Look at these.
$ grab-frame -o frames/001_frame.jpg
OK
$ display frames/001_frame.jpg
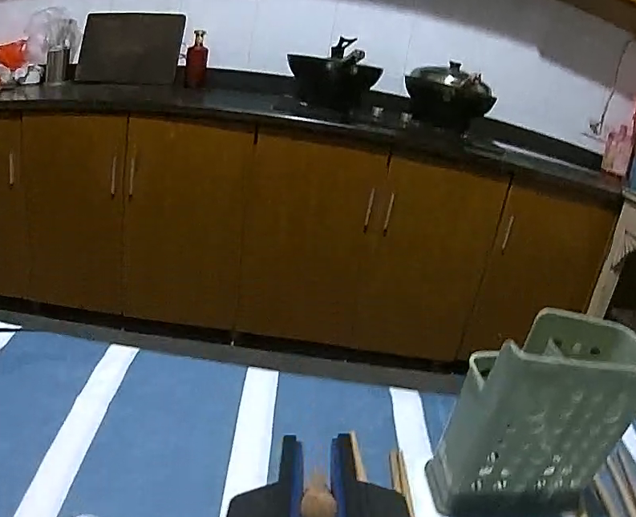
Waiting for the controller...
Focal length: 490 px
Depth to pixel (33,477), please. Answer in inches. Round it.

11

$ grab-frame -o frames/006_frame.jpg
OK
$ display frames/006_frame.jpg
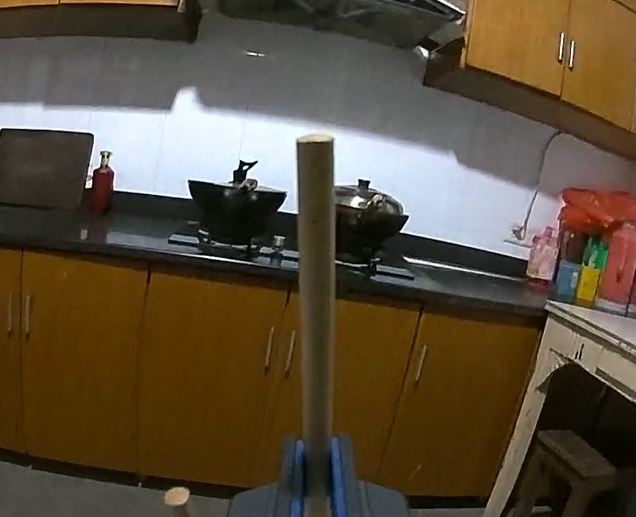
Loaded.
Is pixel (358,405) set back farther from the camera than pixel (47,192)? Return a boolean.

false

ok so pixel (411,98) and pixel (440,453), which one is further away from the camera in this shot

pixel (411,98)

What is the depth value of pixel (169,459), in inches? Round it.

54

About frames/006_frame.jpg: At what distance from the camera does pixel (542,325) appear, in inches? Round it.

56

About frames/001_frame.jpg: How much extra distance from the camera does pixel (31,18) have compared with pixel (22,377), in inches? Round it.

51

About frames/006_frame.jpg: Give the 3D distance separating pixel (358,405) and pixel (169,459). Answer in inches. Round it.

24

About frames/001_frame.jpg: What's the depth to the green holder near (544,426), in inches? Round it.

11

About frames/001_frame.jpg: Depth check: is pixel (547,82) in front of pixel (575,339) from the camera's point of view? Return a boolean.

false

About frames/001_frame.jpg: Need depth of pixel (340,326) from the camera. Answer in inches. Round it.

63

